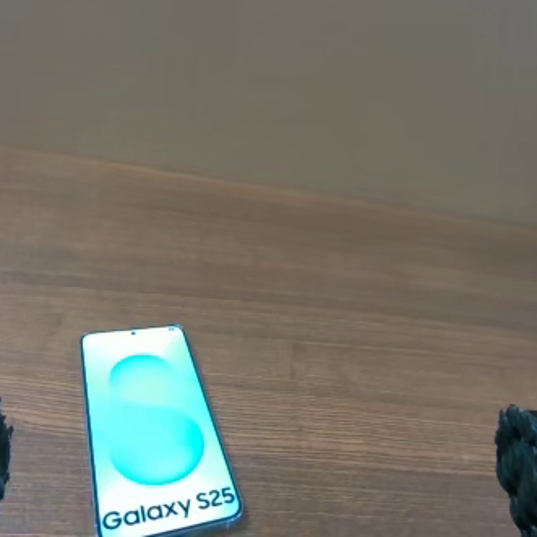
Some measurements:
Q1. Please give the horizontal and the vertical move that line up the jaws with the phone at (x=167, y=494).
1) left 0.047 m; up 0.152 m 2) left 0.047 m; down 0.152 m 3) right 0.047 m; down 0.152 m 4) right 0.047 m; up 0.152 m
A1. 2

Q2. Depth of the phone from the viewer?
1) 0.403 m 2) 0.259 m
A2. 2

